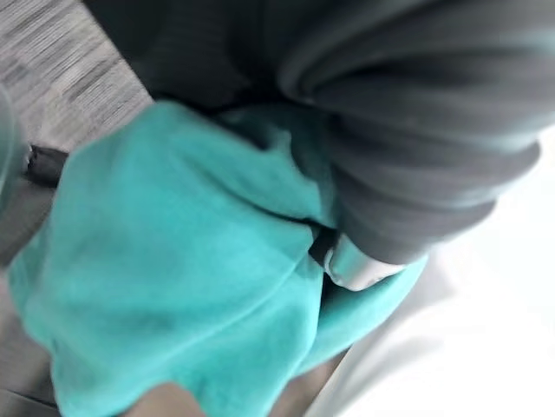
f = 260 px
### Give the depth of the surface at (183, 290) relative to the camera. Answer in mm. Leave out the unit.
89

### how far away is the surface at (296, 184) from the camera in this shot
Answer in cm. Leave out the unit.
7.8

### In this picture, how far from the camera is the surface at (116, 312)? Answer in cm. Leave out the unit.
9.4

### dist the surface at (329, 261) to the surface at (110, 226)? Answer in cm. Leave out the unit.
7.7

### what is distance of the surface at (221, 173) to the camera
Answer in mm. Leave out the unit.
80

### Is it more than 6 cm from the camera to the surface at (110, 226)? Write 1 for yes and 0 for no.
1

